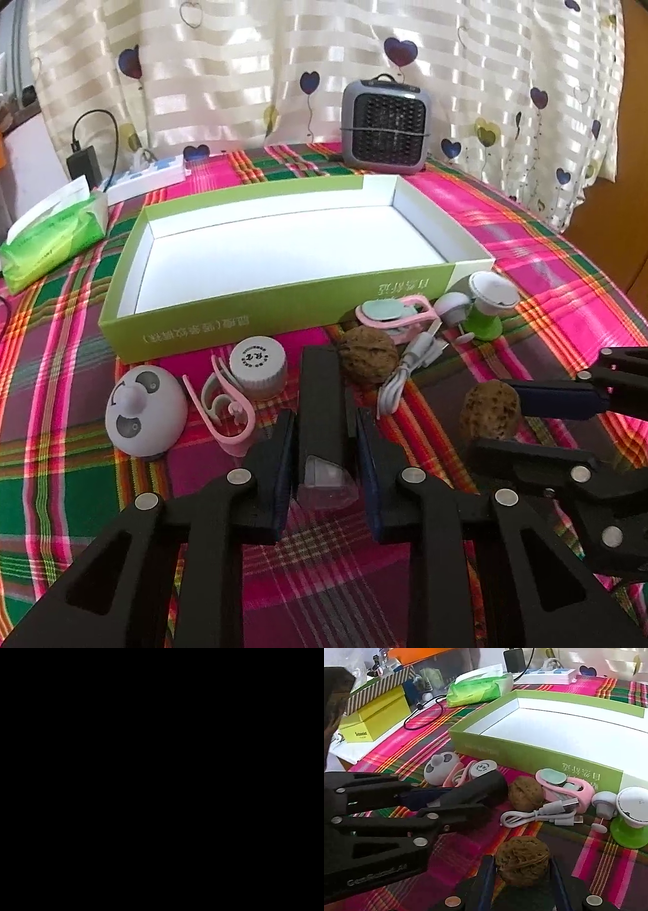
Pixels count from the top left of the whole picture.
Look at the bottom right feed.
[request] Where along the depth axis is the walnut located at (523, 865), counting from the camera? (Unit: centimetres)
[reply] 9.9cm or so.
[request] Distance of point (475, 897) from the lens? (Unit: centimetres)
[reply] Roughly 7.7cm from the viewpoint.
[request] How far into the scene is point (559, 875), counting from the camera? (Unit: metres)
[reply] I'd estimate 0.086m.
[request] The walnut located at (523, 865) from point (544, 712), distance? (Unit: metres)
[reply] Just about 0.265m.
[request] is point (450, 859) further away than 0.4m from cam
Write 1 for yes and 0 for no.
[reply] 0
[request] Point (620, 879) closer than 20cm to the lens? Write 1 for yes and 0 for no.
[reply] 1
